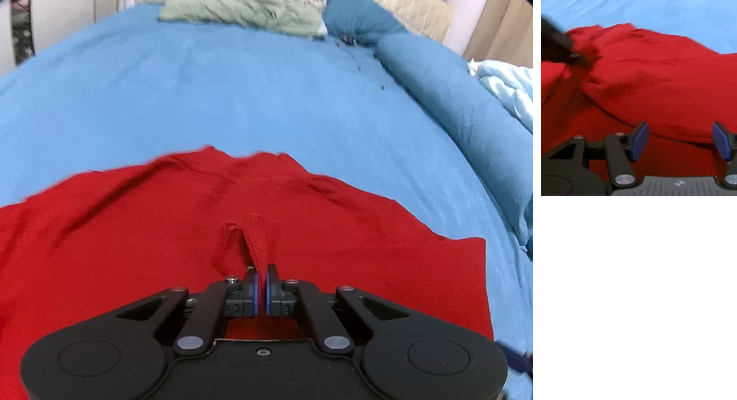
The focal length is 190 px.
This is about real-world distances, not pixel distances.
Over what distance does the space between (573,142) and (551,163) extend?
0.077 feet

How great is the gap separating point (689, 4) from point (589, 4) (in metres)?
0.330

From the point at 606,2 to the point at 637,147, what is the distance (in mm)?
550

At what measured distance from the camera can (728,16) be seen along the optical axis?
36.8 cm

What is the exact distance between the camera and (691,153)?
0.469 ft

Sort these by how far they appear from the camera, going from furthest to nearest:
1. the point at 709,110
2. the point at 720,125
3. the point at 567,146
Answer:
the point at 709,110 → the point at 720,125 → the point at 567,146

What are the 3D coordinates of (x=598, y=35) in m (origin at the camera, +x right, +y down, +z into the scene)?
(-0.079, -0.114, 0.332)

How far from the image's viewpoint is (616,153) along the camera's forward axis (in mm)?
83

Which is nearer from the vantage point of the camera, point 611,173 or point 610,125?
point 611,173

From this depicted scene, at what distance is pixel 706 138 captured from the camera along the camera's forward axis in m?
0.143

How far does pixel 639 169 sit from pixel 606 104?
0.078m

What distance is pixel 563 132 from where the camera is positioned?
184mm

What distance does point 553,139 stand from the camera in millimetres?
179

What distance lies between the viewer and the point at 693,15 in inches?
15.23

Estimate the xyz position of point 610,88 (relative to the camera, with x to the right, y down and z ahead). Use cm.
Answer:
(-3.1, -0.9, 19.5)

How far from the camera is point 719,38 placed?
12.17 inches

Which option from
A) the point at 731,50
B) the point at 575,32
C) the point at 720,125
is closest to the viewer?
the point at 720,125

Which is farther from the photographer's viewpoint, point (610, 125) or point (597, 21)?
point (597, 21)

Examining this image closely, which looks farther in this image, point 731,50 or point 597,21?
point 597,21

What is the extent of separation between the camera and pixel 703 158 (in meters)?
0.137

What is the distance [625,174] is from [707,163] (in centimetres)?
9.2

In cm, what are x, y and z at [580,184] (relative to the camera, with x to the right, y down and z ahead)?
(-2.2, 3.0, 5.9)

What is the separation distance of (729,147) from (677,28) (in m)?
0.312
